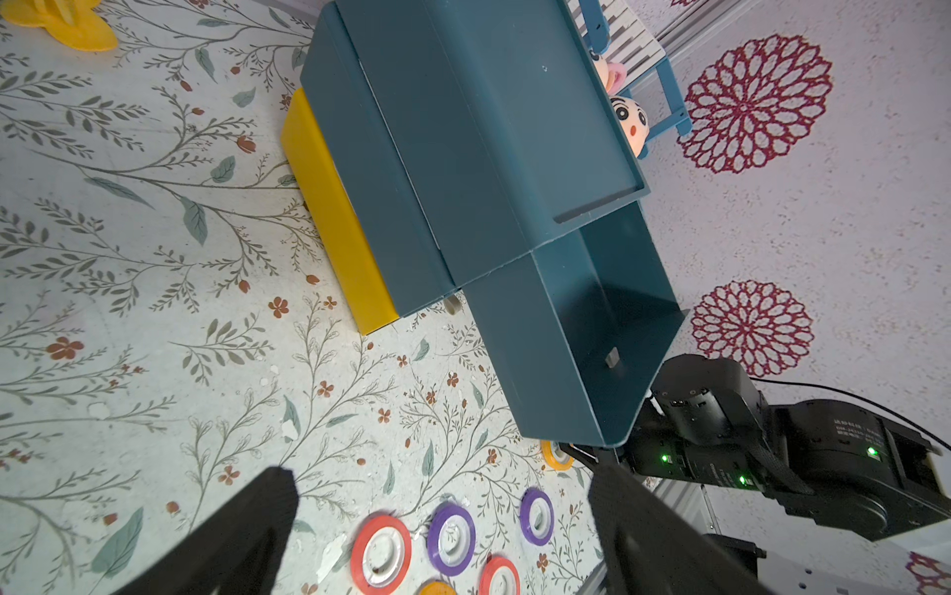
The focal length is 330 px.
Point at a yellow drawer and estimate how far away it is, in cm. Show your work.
Location: (335, 221)
Edges: (289, 109), (380, 327)
Size in pixels = √((380 - 289)² + (327 - 109)²) = 236 px
Physical size ≈ 19.3 cm
Depth = focal length × physical size / size in pixels = 330 × 19.3 / 236 = 27.0 cm
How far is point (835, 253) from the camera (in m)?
0.539
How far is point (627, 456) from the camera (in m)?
0.384
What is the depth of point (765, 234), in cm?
60.0
